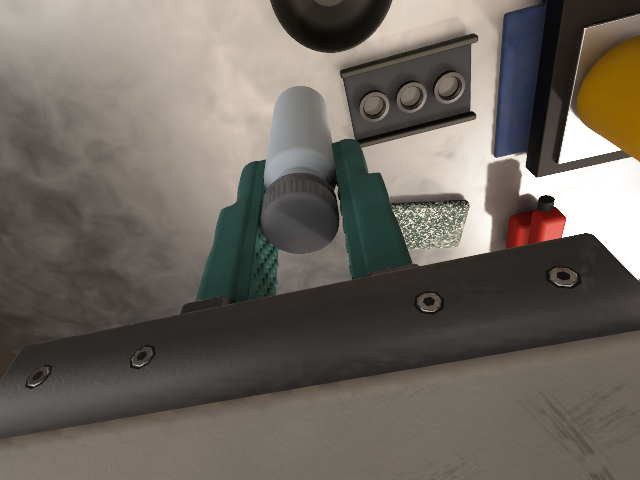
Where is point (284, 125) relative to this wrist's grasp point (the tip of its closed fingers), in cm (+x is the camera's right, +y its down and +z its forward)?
(-0.7, -1.6, -1.1)

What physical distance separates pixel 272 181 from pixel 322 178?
1.7cm

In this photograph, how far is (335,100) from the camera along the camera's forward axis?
461 millimetres

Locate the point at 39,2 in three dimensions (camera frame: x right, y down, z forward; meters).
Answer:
(-0.289, -0.245, 0.383)

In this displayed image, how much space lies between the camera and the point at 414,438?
1.76 inches

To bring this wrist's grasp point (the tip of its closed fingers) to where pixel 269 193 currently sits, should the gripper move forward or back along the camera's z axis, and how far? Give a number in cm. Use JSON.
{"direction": "back", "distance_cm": 3.9}

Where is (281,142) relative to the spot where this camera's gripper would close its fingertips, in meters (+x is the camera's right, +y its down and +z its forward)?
(-0.007, -0.007, -0.021)

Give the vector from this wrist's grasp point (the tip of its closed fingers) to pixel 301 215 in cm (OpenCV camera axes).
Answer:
(0.1, 2.0, -4.1)

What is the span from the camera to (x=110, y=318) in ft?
2.298

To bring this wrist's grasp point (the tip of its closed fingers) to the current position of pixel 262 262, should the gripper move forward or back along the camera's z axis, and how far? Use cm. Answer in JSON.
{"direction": "back", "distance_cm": 4.2}

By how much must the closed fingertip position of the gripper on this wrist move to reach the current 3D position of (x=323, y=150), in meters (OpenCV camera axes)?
(0.007, -0.003, -0.023)

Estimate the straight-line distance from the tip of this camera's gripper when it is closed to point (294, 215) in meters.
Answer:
0.046

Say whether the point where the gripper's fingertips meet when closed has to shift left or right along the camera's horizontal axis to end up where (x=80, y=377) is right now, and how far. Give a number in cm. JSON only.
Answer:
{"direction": "left", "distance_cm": 3.6}

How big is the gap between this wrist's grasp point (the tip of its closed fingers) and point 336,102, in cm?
34.6

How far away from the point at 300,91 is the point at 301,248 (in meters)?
0.083

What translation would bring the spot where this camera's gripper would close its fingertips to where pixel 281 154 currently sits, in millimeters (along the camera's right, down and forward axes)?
(-7, -1, -26)

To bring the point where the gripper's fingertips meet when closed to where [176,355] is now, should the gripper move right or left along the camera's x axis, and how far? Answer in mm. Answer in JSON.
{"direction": "left", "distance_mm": 19}

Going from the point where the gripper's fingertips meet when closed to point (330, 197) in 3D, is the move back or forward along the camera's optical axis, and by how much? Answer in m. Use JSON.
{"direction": "back", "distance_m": 0.040}

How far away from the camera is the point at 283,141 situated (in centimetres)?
12.9
